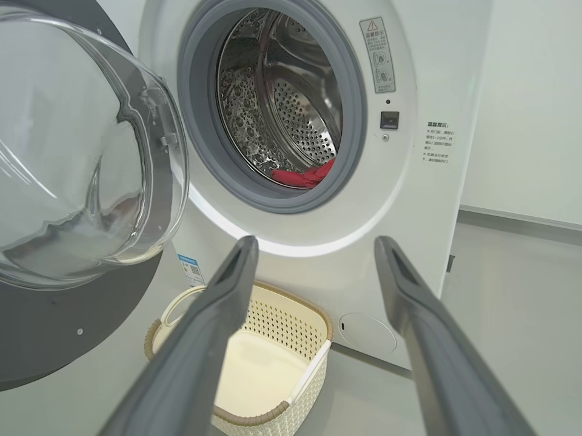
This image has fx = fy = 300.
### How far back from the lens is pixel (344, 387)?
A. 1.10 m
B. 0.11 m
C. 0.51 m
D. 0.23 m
C.

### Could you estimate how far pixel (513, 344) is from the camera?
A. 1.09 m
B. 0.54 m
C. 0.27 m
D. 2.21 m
B.

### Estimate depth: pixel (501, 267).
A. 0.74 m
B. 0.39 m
A.

